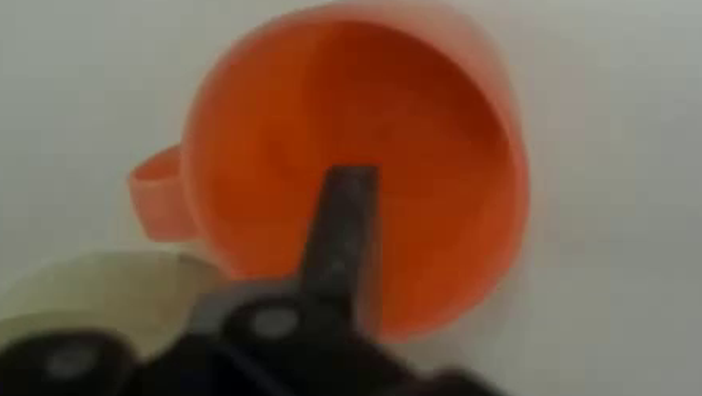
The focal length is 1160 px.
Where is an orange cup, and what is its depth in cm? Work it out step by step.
Location: (364, 81)
Opposite edges: (201, 86), (526, 212)
Size in the image = √((526 - 201)² + (212 - 86)²) = 349 px
Real size ≈ 6.2 cm
Depth = focal length × real size / size in the image = 1160 × 6.2 / 349 = 20.6 cm
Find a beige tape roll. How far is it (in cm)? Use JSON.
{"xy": [124, 292], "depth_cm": 23.8}
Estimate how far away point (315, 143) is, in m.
0.226
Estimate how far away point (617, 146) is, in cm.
22.1
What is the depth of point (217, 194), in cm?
20.7
